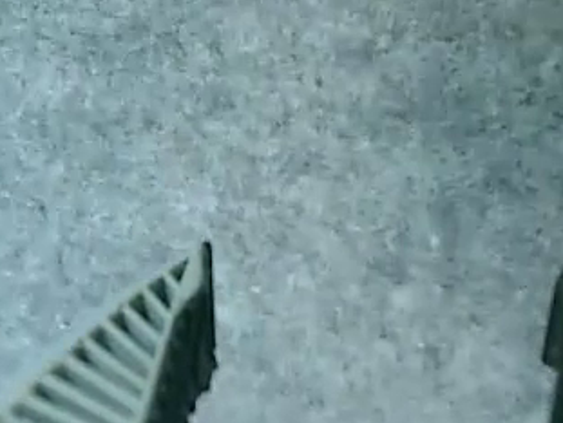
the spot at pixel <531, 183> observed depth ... 17 centimeters
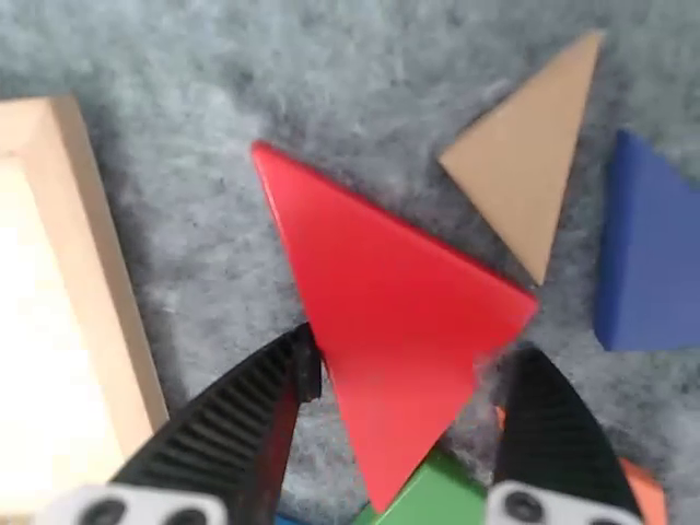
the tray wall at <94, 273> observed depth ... 10 centimeters
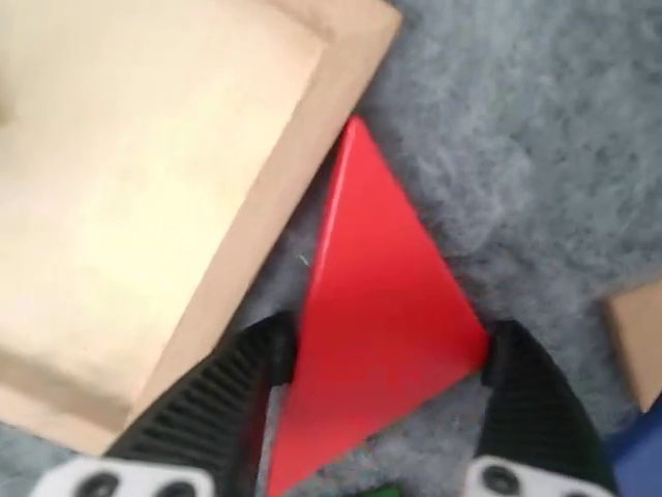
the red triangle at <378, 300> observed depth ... 11 centimeters
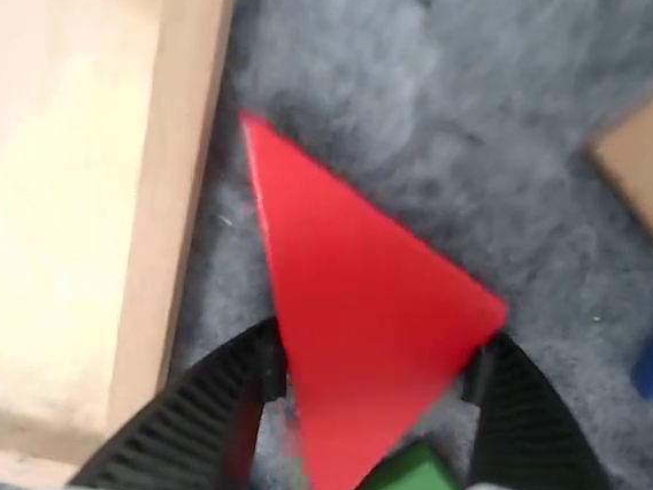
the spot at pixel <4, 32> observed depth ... 10 centimeters
